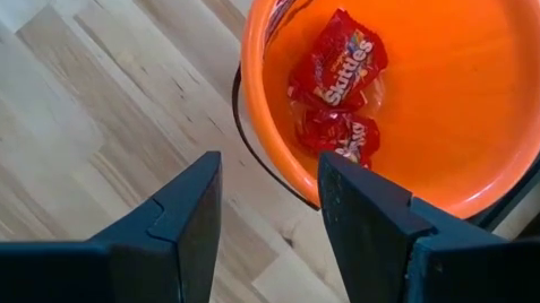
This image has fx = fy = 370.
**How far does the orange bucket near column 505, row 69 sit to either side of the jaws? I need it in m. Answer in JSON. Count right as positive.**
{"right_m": 0.144}

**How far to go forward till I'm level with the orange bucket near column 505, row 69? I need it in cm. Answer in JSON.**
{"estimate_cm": 11.1}

